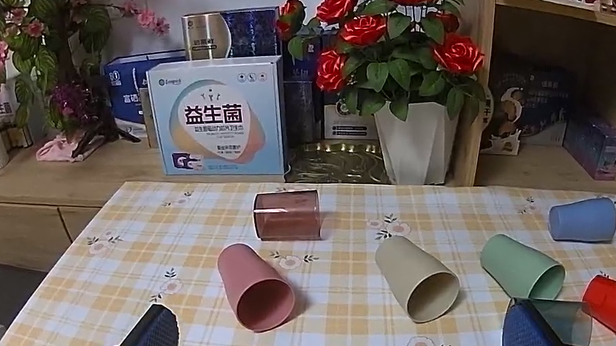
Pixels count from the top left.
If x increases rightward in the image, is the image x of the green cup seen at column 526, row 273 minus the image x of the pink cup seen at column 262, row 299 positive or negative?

positive

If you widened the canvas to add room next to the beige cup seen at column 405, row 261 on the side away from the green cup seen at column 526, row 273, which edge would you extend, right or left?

left

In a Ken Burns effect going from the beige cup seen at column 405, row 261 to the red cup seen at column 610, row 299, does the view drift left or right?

right

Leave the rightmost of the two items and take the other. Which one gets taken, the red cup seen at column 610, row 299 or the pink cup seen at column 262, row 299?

the pink cup

